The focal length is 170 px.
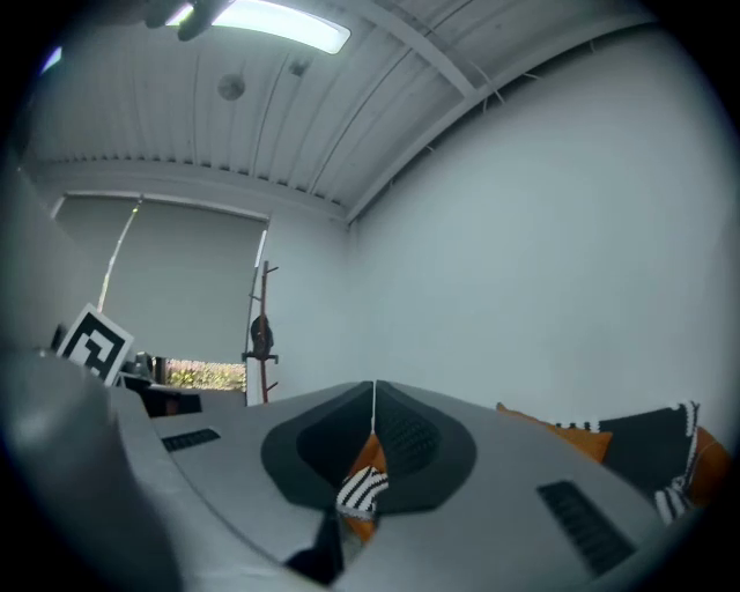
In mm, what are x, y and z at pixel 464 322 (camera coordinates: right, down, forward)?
(510, 146, 908)

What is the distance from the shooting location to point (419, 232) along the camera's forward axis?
1284 mm

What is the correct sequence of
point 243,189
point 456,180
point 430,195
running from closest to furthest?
1. point 456,180
2. point 430,195
3. point 243,189

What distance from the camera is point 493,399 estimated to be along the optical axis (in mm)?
687

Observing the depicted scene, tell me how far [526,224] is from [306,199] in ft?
7.015

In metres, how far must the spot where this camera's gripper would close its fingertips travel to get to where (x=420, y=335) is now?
1.106

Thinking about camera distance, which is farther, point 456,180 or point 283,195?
point 283,195

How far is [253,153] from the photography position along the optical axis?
124.8cm

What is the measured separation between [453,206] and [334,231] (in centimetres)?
147.6

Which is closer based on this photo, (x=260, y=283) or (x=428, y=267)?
(x=428, y=267)

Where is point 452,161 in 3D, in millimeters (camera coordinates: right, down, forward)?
(604, -1020, 1066)

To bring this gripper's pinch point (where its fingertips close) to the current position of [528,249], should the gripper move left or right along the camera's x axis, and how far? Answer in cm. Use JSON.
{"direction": "right", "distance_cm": 75.6}

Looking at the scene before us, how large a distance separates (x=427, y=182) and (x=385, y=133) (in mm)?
633

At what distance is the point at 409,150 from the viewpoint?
1.266 meters

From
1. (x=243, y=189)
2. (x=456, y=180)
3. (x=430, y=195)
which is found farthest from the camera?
(x=243, y=189)

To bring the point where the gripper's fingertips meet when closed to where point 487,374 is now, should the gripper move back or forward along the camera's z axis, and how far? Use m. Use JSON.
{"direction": "forward", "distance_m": 0.639}

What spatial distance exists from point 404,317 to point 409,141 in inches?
60.84

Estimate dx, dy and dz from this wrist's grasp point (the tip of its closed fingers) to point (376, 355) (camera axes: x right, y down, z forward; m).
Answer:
(0.038, 0.463, 1.364)

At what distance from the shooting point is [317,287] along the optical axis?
1762 mm

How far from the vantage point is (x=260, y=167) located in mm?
1438

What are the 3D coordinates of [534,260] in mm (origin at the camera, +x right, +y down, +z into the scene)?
(754, -164, 636)

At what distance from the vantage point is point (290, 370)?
138.1 cm

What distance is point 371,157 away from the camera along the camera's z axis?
1.516m

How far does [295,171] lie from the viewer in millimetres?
1585

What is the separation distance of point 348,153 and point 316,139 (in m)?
0.343

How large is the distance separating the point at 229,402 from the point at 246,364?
0.441 meters

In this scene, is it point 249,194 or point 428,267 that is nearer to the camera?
point 428,267
